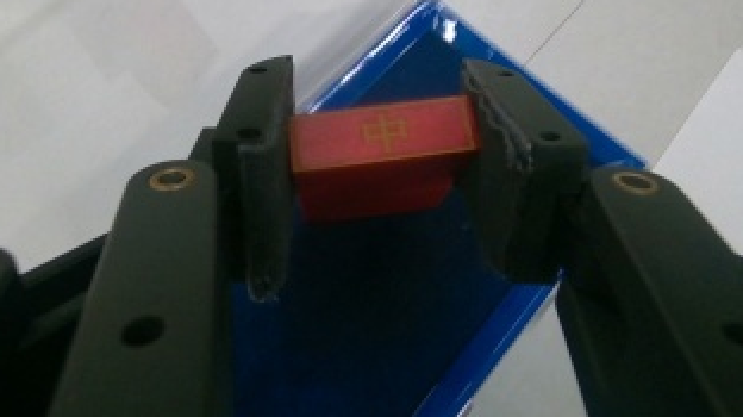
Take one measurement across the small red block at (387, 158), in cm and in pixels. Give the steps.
Actual size ≈ 3.5 cm
Opposite edges: (293, 170), (475, 148)
Apparent size = sqrt((475 - 293)^2 + (170 - 148)^2) = 183 px
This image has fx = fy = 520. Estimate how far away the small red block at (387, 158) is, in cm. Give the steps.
Distance = focal length * actual size / apparent size = 520 * 3.5 / 183 = 9.9 cm
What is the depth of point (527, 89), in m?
0.097
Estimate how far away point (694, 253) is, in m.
0.063
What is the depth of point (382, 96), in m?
0.153
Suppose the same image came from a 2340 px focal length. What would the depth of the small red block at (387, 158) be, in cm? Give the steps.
Distance = focal length * actual size / apparent size = 2340 * 3.5 / 183 = 44.8 cm
